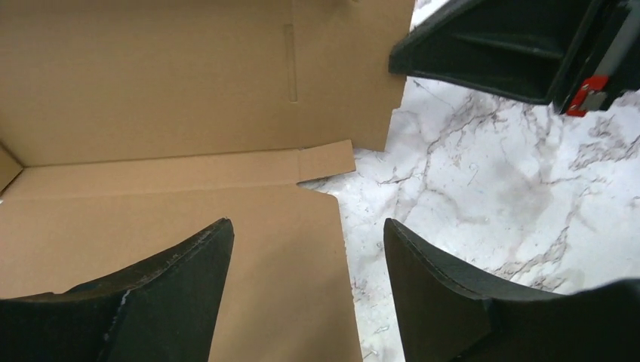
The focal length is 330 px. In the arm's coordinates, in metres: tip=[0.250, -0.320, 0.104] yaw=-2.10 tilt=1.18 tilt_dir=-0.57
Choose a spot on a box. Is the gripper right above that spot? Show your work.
Box: at (172, 96)
Spot straight below the gripper: (300, 245)
Offset right in the image ≈ -0.081 m
Offset up in the image ≈ 0.085 m
Image right, in the arm's axes = (cos(yaw), sin(yaw)) = (cos(-2.10), sin(-2.10)) = (-0.505, -0.863)
Image up, in the arm's axes = (-sin(yaw), cos(yaw)) = (0.863, -0.505)
Move = offset right · image right + offset up · image up = -0.081 · (-0.505, -0.863) + 0.085 · (0.863, -0.505) = (0.114, 0.027) m
Goal = tip + move = (0.250, -0.320) + (0.114, 0.027) = (0.364, -0.293) m
Distance to move = √(0.114² + 0.027²) = 0.117 m
Lined up (within 0.02 m)? 0.117 ≥ 0.02, so no
